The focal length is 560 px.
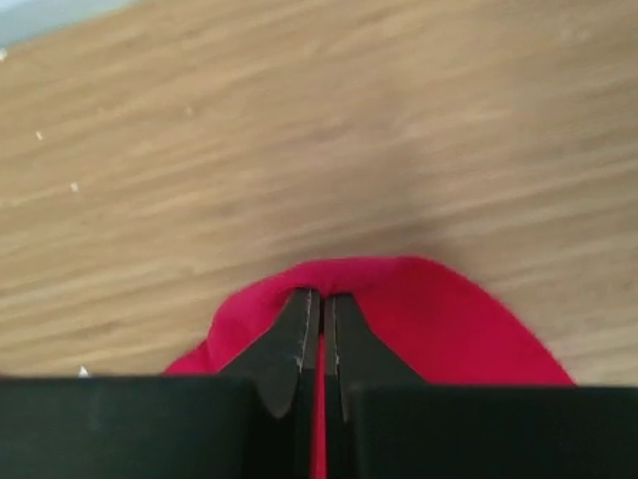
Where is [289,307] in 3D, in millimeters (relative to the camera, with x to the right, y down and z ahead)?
(-7, 16, 128)

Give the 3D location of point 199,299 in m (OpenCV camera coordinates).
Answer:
(-0.052, 0.026, 0.246)

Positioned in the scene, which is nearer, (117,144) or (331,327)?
(331,327)

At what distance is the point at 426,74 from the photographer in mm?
234

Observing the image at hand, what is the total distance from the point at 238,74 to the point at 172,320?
116mm

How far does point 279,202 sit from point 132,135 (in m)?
0.084

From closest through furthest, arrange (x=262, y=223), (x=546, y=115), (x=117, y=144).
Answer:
(x=546, y=115) → (x=262, y=223) → (x=117, y=144)

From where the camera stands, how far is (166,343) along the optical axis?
0.247 metres

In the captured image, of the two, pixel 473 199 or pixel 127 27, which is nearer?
pixel 473 199

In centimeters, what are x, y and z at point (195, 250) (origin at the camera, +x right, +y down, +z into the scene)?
(-5.5, 0.5, 25.0)

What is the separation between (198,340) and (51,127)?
0.137 metres

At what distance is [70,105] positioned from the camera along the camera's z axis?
0.283 meters

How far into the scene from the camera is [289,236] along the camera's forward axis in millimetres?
240

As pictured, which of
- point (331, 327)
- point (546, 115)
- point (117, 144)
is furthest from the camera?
point (117, 144)

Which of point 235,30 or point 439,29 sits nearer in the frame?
point 439,29

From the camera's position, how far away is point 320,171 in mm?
240

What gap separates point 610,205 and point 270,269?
0.451 ft

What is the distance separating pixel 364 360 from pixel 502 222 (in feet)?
0.461

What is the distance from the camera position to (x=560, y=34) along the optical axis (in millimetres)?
222

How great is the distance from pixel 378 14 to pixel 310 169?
0.249ft

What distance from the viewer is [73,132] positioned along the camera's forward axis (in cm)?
27.9

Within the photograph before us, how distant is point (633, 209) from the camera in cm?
20.4

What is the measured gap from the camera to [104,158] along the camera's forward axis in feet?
0.892
